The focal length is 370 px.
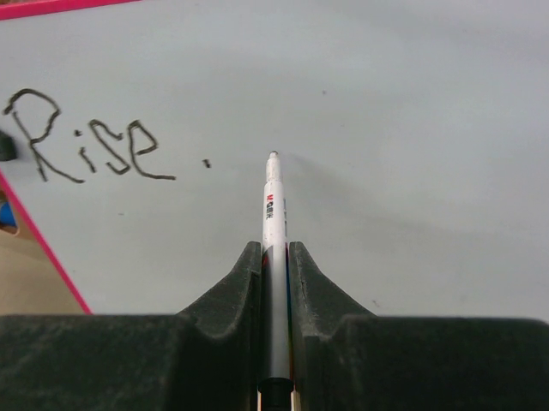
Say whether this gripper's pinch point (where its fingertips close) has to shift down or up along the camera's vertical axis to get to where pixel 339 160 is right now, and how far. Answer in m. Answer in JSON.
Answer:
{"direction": "up", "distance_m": 0.044}

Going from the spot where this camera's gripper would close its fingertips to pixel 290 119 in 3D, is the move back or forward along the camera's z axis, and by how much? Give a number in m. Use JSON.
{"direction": "forward", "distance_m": 0.054}

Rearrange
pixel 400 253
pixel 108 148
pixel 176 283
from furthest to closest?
pixel 176 283 > pixel 400 253 > pixel 108 148

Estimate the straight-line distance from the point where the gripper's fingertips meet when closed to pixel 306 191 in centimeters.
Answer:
8.5

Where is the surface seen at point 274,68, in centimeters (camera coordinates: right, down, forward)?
(0.0, -6.9, 18.8)

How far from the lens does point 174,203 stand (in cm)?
23.8

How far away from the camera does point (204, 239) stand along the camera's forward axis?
0.831 ft

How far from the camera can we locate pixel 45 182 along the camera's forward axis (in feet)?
0.77

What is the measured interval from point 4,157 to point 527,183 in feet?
1.00

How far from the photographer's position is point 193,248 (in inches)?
10.19

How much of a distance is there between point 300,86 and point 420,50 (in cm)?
6.1

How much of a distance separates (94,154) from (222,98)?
85 millimetres

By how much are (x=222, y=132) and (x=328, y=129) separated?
0.06 metres

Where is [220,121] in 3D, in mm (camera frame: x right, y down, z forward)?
(-29, -46, 205)

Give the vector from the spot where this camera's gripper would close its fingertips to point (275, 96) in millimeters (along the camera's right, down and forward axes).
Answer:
(0, -75, 47)

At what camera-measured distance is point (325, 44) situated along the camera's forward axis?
181mm

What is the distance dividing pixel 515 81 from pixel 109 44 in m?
0.20

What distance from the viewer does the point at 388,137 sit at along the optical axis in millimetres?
206

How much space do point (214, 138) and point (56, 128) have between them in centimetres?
9.0

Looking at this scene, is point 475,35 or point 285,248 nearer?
point 285,248

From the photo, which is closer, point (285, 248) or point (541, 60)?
point (285, 248)

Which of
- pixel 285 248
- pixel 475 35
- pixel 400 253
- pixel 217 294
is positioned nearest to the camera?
pixel 217 294

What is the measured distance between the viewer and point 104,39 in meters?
0.18

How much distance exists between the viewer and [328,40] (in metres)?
0.18

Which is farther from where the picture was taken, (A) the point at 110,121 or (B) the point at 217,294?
(A) the point at 110,121

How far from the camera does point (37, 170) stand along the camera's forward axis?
229 mm

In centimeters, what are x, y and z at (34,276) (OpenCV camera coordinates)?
(-26.7, 7.9, 41.5)
